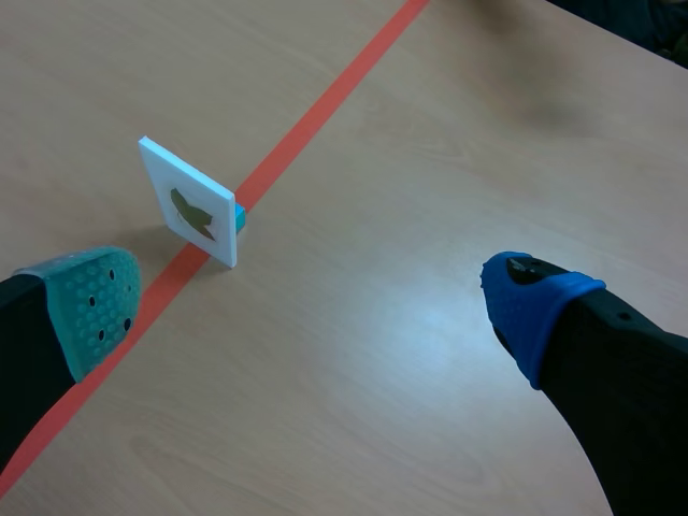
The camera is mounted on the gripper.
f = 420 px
the spot at (578, 378) depth - 8cm
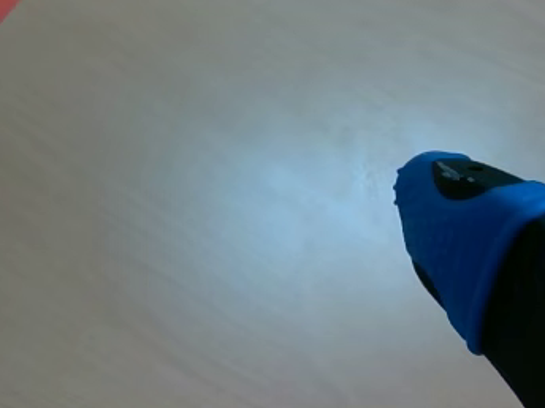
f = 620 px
the spot at (453, 361) depth - 32cm
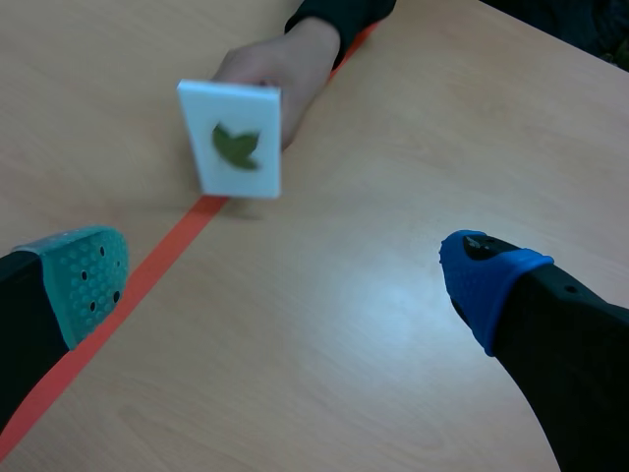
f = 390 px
the spot at (255, 253) depth - 32cm
